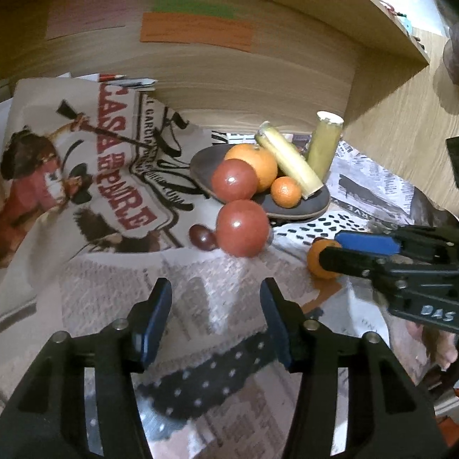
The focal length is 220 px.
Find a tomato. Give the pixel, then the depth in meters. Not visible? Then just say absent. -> x=242, y=228, 0.17 m
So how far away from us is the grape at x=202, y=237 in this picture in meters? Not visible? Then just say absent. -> 0.19 m
